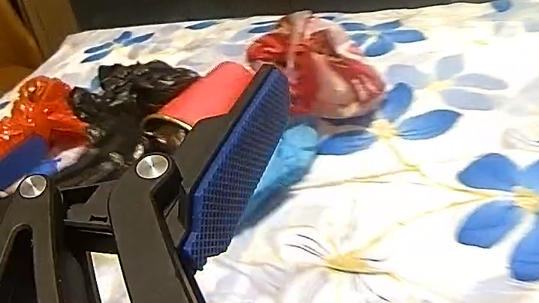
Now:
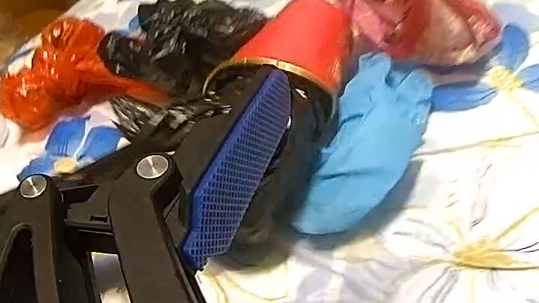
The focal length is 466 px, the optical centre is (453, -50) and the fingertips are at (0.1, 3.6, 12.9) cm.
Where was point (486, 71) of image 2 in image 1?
[371, 122]
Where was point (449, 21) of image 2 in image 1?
[335, 83]
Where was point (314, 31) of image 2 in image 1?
[230, 92]
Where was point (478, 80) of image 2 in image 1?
[364, 130]
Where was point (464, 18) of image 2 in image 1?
[348, 80]
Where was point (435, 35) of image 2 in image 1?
[326, 95]
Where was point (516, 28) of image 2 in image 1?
[404, 86]
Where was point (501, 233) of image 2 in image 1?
[364, 247]
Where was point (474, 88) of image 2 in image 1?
[359, 136]
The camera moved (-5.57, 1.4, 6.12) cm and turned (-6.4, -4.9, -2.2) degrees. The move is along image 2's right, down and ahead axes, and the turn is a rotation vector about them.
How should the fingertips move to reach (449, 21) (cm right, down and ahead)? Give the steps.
Match in image 1: (335, 83)
Lens distortion: too large to triangulate
Depth by eye ≈ 25.6 cm
Right of the camera = (x - centre x) · depth / focal length = (449 - 453) · 25.6 / 466 = -0.2 cm
Down from the camera = (y - centre y) · depth / focal length = (21 - (-50)) · 25.6 / 466 = 3.9 cm
Offset = (right, down, depth) - fingertips = (-0.2, 3.9, 25.6) - (0.1, 3.6, 12.9) = (-0.3, 0.3, 12.7) cm
Is that point where the fingertips would close? no
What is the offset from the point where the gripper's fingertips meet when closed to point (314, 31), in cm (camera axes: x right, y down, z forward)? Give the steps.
Match in image 1: (230, 92)
Lens distortion: too large to triangulate
Depth by eye ≈ 25.2 cm
Right of the camera ≈ -7.9 cm
Down from the camera ≈ 4.6 cm
Offset = (right, down, depth) - fingertips = (-7.9, 4.6, 25.2) - (0.1, 3.6, 12.9) = (-8.0, 1.0, 12.3) cm
Is that point where the fingertips would close? no
